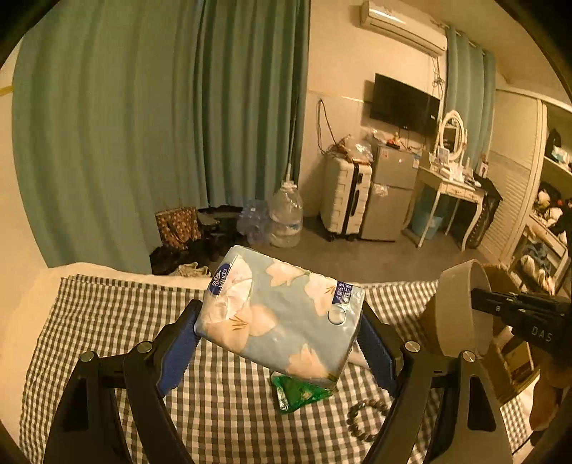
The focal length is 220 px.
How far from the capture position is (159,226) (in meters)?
1.344

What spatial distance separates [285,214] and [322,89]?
1.101m

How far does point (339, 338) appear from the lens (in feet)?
0.281

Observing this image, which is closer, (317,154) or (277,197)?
(277,197)

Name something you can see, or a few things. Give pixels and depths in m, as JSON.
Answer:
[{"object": "checked cloth", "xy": [107, 321], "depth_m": 0.312}, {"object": "green sachet", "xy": [300, 393], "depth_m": 0.259}]

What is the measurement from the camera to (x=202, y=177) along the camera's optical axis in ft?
5.908

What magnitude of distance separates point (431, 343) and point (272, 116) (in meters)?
1.809

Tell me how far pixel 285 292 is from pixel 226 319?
0.094 feet

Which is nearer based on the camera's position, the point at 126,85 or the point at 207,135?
the point at 126,85

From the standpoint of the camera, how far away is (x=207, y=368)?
28.8cm

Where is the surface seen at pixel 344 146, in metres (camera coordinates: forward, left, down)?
(1.455, -0.491, -0.724)

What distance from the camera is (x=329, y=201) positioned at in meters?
1.642

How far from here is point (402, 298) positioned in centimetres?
41.4

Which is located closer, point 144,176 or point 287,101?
point 144,176

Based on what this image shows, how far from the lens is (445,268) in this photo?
1497 millimetres

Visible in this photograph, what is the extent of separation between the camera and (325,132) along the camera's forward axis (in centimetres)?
162.5

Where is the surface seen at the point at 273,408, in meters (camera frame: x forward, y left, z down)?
(0.245, 0.005, 0.229)

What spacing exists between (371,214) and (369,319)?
167.5cm
